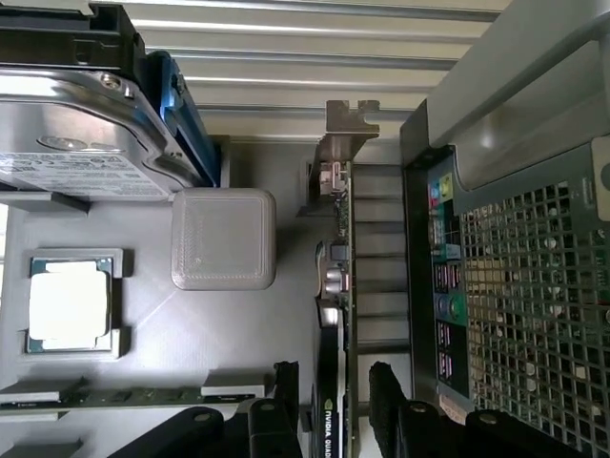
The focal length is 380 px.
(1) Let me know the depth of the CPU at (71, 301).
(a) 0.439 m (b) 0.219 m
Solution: (b)
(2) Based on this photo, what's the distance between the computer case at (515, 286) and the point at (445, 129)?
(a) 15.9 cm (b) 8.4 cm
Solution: (b)
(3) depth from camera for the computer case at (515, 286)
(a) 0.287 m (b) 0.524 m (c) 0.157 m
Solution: (c)
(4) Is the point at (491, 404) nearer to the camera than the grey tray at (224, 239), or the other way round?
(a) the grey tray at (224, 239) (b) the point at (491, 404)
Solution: (a)
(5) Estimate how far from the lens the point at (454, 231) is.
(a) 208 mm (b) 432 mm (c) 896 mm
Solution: (a)
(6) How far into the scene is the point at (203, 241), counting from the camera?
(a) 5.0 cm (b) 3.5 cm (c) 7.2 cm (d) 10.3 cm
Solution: (d)
